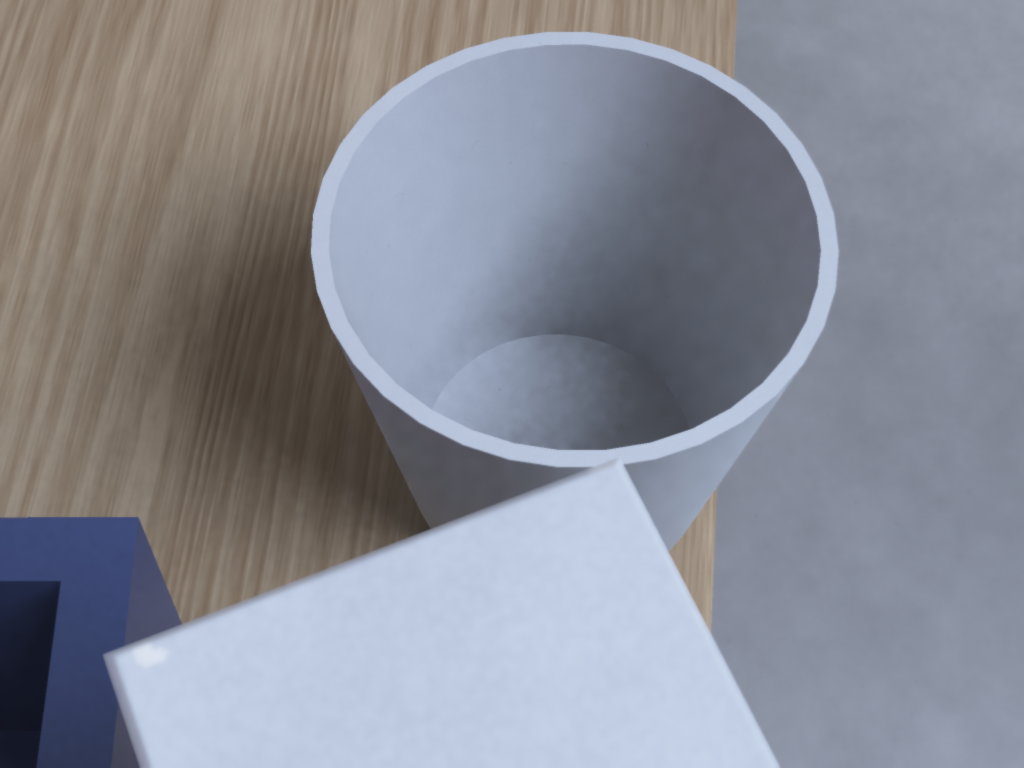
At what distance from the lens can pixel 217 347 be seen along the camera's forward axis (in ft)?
1.232

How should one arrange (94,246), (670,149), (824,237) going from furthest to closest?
1. (94,246)
2. (670,149)
3. (824,237)

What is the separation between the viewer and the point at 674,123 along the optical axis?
1.048ft

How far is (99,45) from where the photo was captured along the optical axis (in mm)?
417

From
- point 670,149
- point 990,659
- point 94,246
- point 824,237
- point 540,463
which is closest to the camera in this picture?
point 540,463

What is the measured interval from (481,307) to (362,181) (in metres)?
0.062

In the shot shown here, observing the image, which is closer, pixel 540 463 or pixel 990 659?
pixel 540 463

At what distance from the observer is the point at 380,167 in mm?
309

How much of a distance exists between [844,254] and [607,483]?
1225 mm

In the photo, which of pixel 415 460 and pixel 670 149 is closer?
pixel 415 460

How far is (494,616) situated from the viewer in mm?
134

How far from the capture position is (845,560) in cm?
120.5

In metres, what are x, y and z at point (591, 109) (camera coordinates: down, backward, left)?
(-0.052, -0.323, -0.015)

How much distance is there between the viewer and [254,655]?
0.132m

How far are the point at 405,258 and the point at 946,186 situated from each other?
1.108m

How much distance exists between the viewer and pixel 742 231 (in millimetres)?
322

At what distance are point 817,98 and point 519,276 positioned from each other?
1.102 m

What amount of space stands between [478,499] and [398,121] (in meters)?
0.069

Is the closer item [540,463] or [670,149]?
[540,463]

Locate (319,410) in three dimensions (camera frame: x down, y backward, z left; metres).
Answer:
(0.006, -0.368, 0.041)

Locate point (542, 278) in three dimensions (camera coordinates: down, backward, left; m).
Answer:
(-0.022, -0.359, -0.006)

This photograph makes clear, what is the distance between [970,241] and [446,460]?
3.694ft

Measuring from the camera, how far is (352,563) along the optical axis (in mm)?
136
